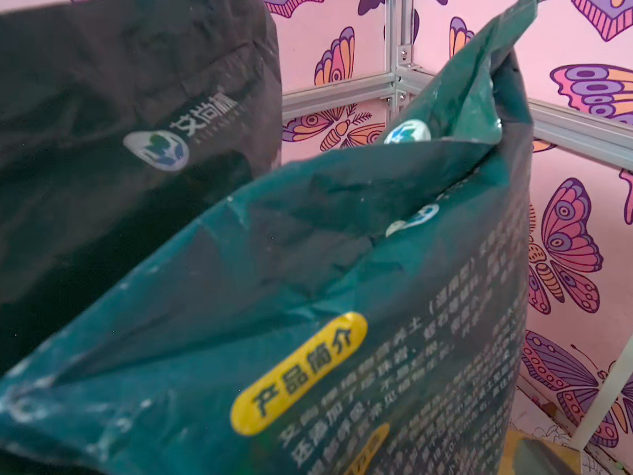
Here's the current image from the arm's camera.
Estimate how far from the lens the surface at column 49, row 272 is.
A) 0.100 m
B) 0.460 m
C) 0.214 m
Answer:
A
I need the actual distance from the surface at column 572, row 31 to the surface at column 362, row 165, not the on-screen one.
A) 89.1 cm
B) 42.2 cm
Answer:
B
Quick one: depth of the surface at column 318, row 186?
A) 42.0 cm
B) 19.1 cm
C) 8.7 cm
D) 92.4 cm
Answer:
C
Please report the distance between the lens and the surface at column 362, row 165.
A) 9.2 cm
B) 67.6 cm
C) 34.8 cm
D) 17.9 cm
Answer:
A
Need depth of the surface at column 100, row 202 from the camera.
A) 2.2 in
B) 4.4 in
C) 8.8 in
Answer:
B
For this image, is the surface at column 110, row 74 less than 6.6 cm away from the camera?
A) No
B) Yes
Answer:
A
